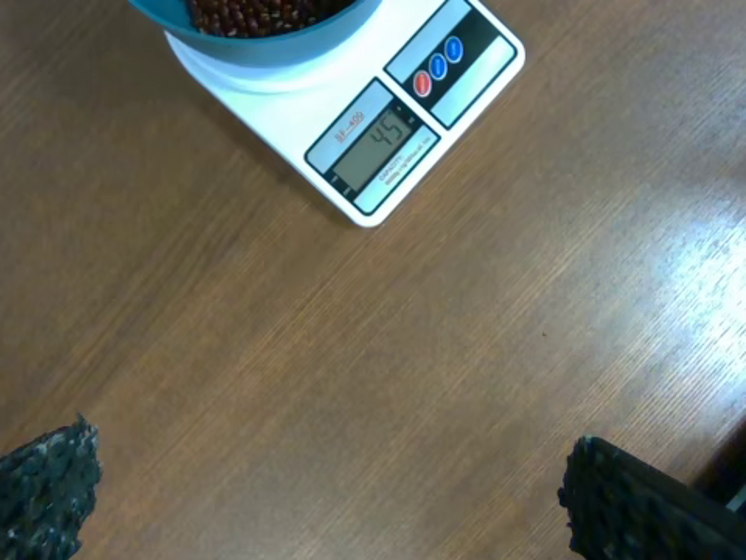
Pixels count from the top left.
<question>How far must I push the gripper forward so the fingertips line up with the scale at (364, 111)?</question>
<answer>It's 25.3 cm.</answer>
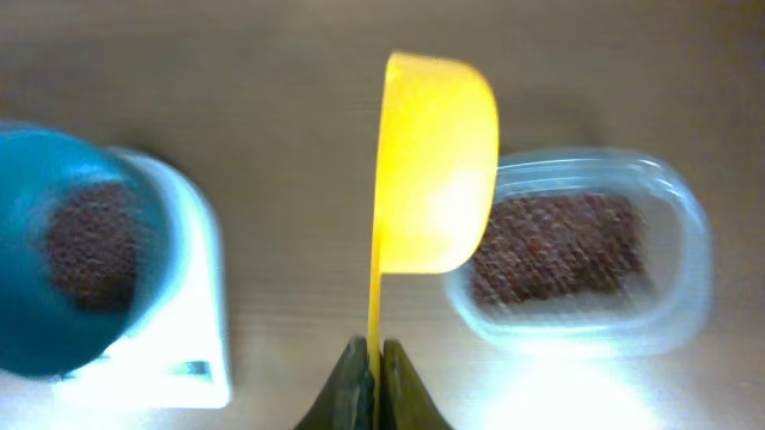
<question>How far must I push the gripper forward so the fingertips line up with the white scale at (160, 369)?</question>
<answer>It's 17.9 cm.</answer>
